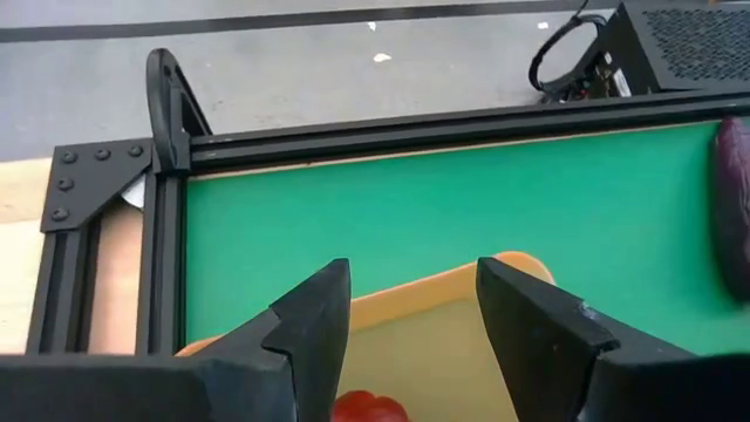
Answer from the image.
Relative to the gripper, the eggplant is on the right.
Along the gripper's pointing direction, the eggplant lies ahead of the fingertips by 17.0 centimeters.
